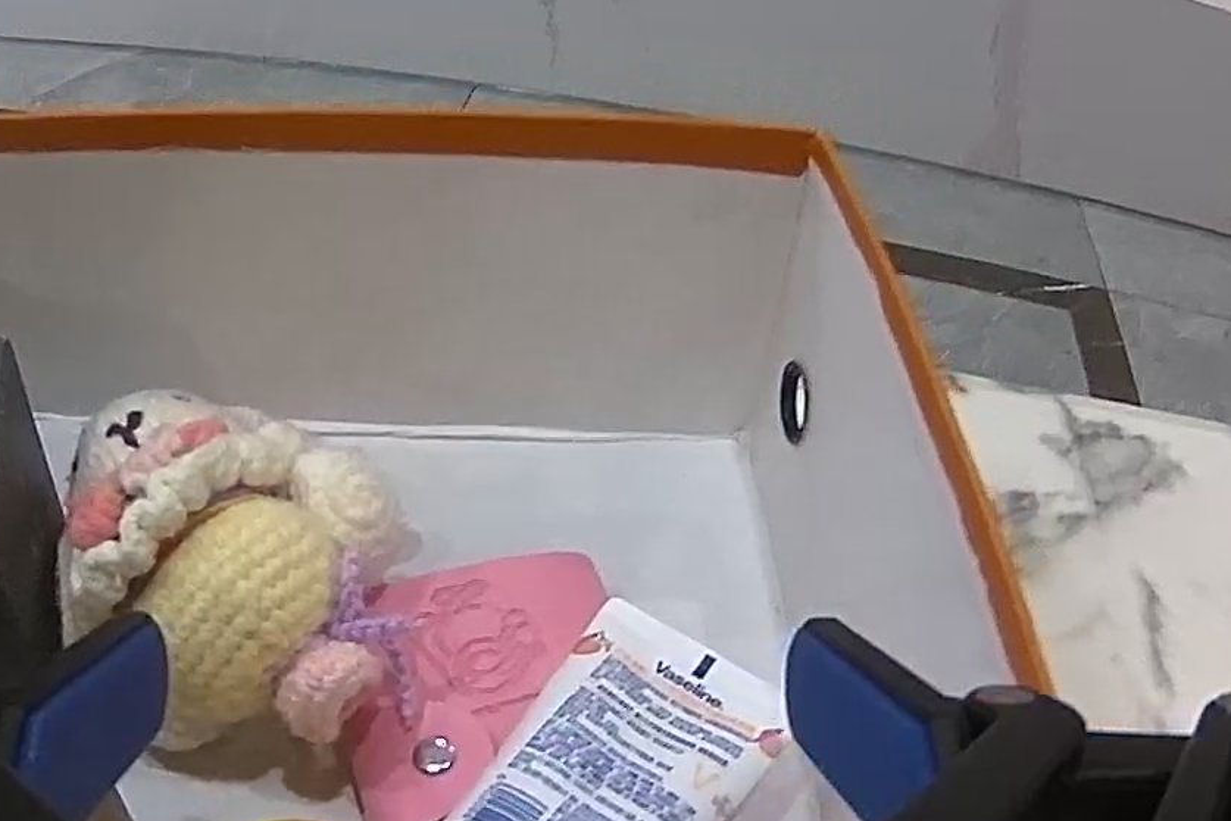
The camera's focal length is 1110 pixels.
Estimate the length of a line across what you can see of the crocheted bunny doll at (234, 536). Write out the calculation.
True size ~ 7.7 cm
Edge pixels: (203, 742), (253, 411)
Apparent size = sqrt((253 - 203)**2 + (742 - 411)**2) = 335 px
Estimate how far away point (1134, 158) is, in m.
1.186
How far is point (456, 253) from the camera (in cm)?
30.2
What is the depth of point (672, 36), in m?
1.263
